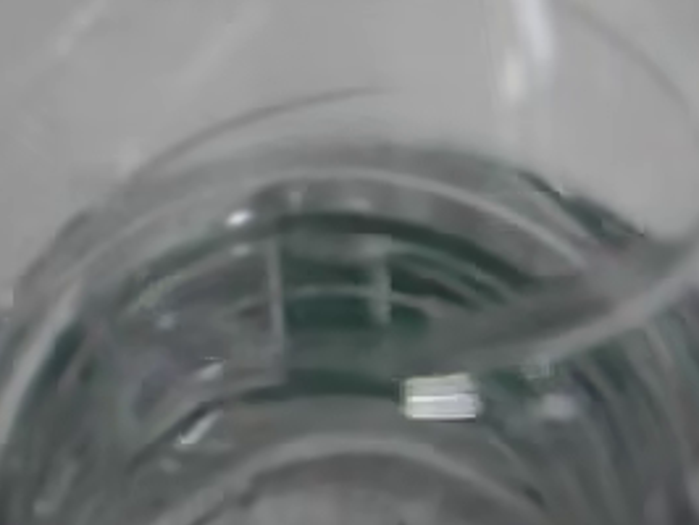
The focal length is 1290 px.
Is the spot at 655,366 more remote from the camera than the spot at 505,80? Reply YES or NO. NO
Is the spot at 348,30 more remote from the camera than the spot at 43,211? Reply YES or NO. YES
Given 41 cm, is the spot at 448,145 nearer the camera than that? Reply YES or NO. YES
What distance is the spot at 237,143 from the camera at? 25.3 cm
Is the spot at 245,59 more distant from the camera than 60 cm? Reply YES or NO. NO
